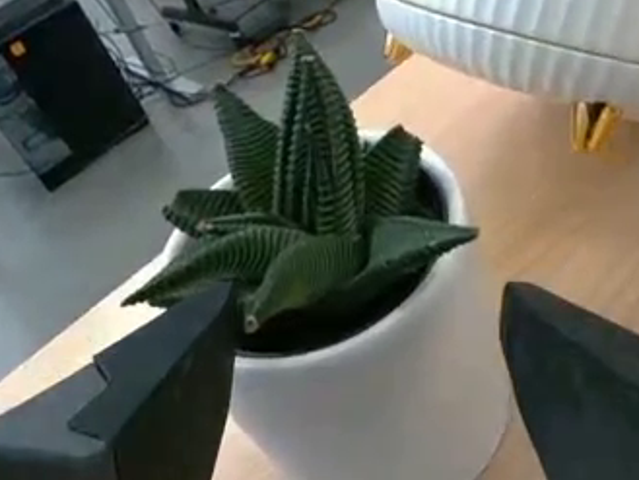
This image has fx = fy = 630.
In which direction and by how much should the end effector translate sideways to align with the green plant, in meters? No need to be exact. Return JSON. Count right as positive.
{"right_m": -0.01}

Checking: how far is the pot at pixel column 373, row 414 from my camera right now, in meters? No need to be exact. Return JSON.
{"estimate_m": 0.14}

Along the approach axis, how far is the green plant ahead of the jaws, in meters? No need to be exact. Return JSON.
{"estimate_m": 0.02}

